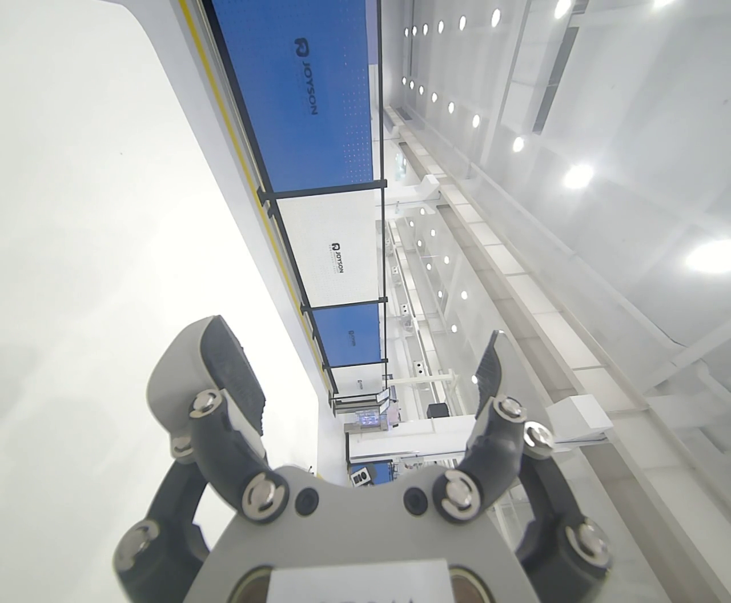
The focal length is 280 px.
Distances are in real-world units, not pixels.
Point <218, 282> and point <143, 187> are 0.15 m apart.
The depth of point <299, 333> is 2.90 m.
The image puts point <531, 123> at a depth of 3.14 m.
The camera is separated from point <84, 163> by 0.20 m.
